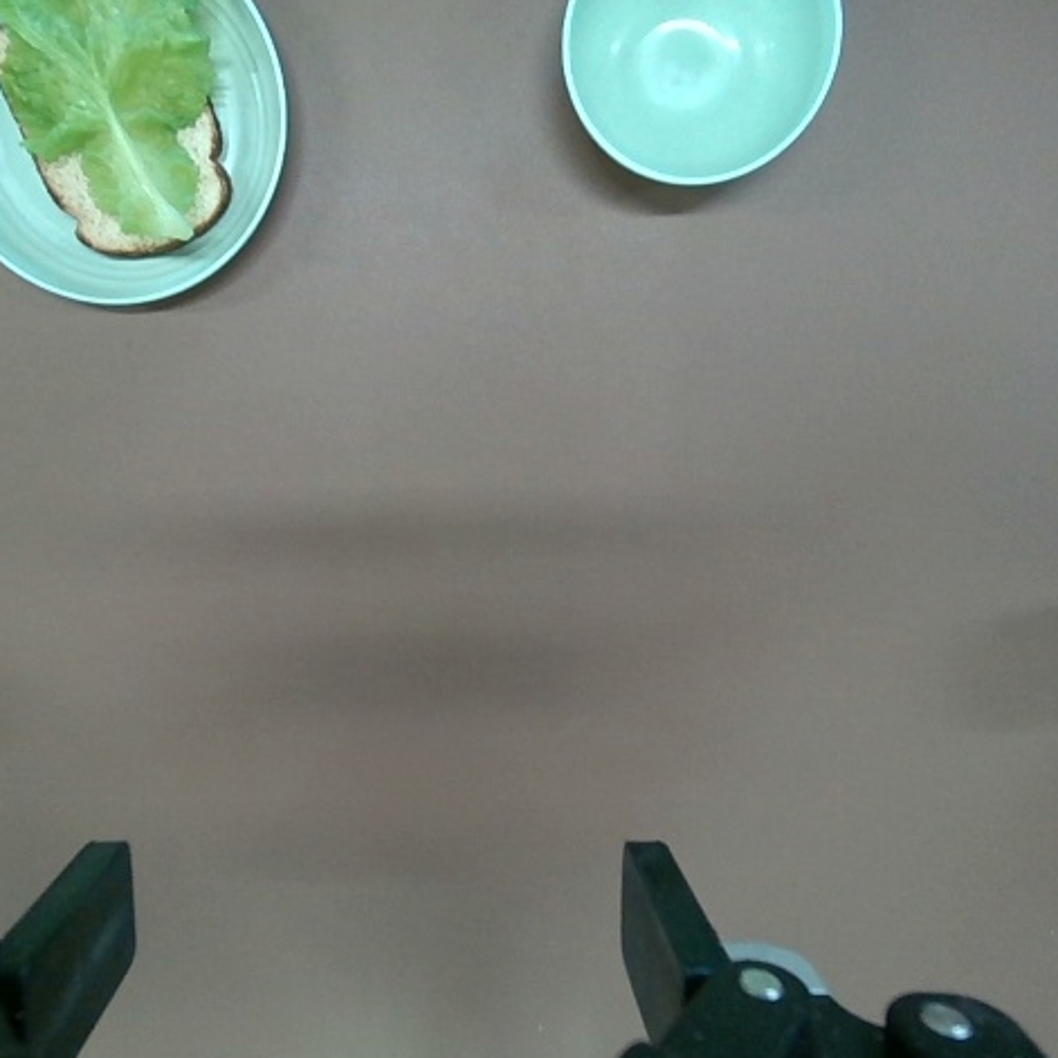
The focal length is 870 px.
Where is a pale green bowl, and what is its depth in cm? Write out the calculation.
Pixel: (692, 81)
Edges: (567, 85), (827, 85)
Apparent size = 827 − 567 = 260 px
Real size ≈ 12.8 cm
Depth = focal length × real size / apparent size = 870 × 12.8 / 260 = 42.8 cm
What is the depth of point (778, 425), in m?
0.51
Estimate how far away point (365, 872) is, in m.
0.59
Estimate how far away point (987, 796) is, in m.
0.56
